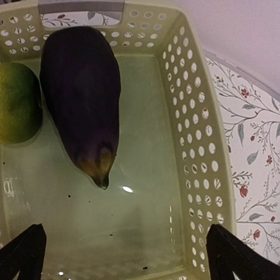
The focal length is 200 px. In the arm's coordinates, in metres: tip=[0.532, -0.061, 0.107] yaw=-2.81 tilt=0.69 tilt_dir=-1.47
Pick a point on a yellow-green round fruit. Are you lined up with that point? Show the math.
Yellow-green round fruit: at (8, 102)
Spot straight below the gripper: (107, 210)
Gap right in the picture ≈ -0.085 m
Gap up in the picture ≈ 0.087 m
Picture right, in the arm's axes = (cos(yaw), sin(yaw)) = (cos(-2.81), sin(-2.81)) = (-0.946, -0.326)
Picture up, in the arm's axes = (-sin(yaw), cos(yaw)) = (0.326, -0.946)
Move = gap right · picture right + gap up · picture up = -0.085 · (-0.946, -0.326) + 0.087 · (0.326, -0.946) = (0.109, -0.055) m
Target = tip + move = (0.532, -0.061) + (0.109, -0.055) = (0.641, -0.116) m
Length of the move = √(0.109² + (-0.055)²) = 0.122 m
Lined up (within 0.02 m)? 0.122 ≥ 0.02, so no
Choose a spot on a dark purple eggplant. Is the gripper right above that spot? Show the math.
Dark purple eggplant: at (83, 94)
Spot straight below the gripper: (107, 210)
Gap right in the picture ≈ -0.025 m
Gap up in the picture ≈ 0.096 m
Picture right, in the arm's axes = (cos(yaw), sin(yaw)) = (cos(-2.81), sin(-2.81)) = (-0.946, -0.326)
Picture up, in the arm's axes = (-sin(yaw), cos(yaw)) = (0.326, -0.946)
Move = gap right · picture right + gap up · picture up = -0.025 · (-0.946, -0.326) + 0.096 · (0.326, -0.946) = (0.055, -0.083) m
Target = tip + move = (0.532, -0.061) + (0.055, -0.083) = (0.587, -0.144) m
Length of the move = √(0.055² + (-0.083)²) = 0.100 m
Lined up (within 0.02 m)? 0.100 ≥ 0.02, so no
